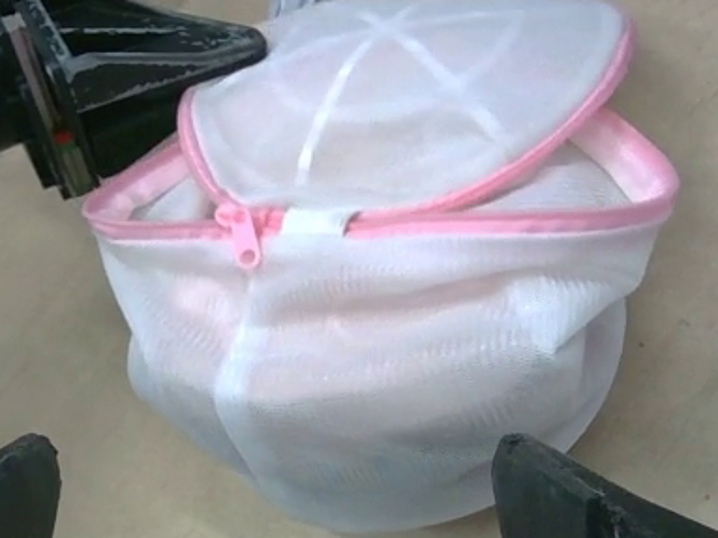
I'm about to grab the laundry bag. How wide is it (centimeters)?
It's about 16.9 cm across.
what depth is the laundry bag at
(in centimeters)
The laundry bag sits about 22.9 cm away.
